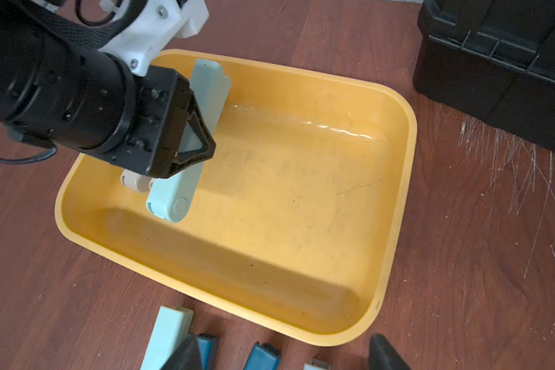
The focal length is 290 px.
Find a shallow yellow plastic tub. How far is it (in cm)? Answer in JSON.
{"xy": [281, 245], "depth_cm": 32.9}
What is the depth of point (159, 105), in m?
0.184
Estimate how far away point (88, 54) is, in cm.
16.2
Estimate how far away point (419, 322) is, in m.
0.287
